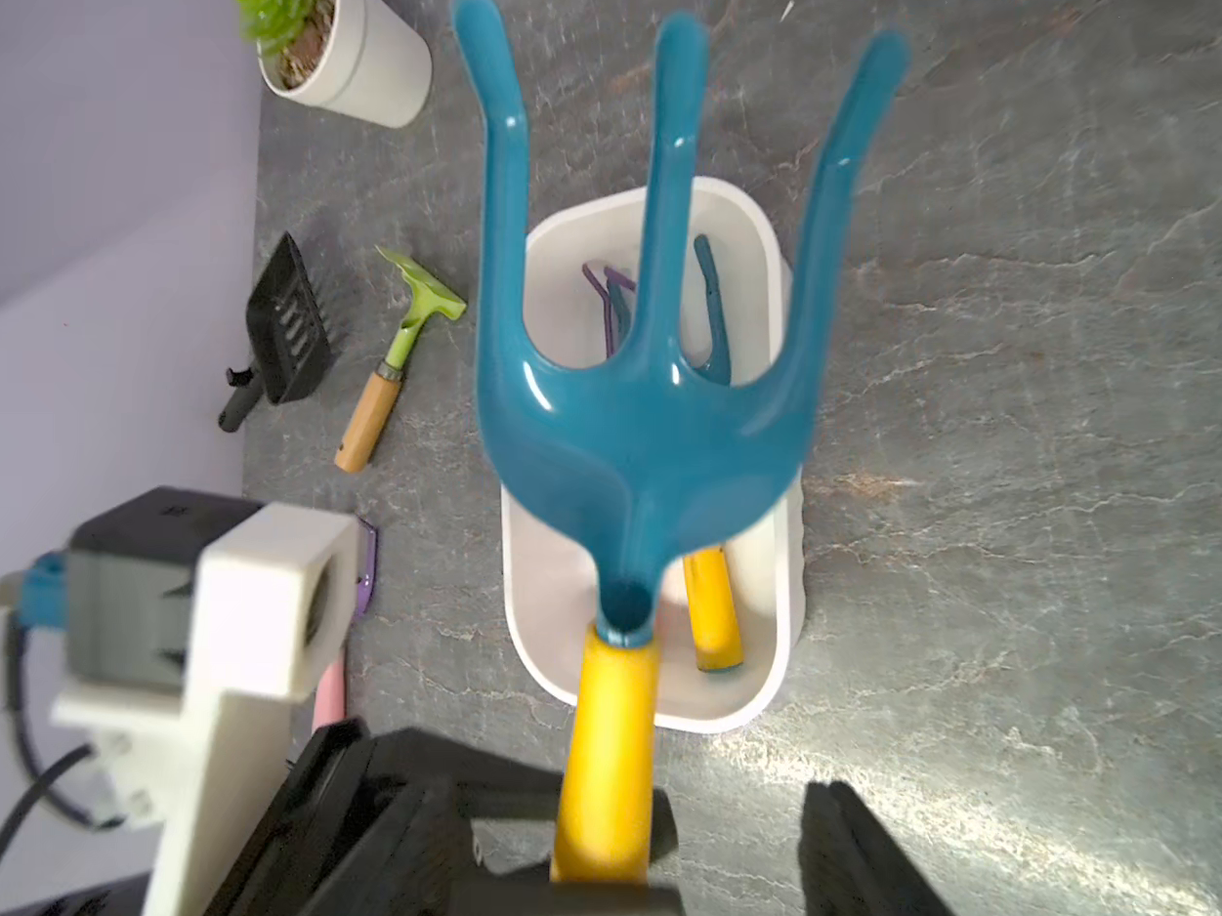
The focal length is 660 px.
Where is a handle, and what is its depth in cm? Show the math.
Pixel: (385, 384)
Opposite edges: (345, 471), (392, 367)
Span in the image = √((392 − 345)² + (471 − 367)²) = 114 px
Physical span ≈ 8.5 cm
Depth = focal length × physical span / span in the image = 660 × 8.5 / 114 = 49.2 cm
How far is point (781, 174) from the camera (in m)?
0.35
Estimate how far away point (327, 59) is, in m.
0.42
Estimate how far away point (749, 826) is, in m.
0.36
